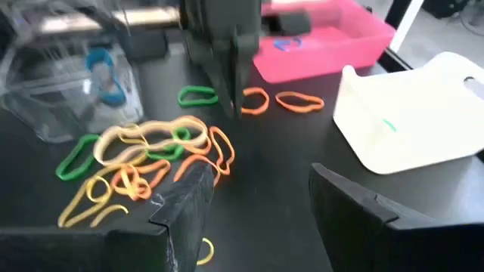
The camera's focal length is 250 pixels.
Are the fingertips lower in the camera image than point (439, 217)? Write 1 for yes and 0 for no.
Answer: 0
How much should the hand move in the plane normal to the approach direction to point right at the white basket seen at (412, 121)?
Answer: right by 25.1 cm and down by 5.7 cm
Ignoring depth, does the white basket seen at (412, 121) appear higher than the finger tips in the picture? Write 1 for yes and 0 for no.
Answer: 1
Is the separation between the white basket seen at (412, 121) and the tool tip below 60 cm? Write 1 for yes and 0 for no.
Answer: 1
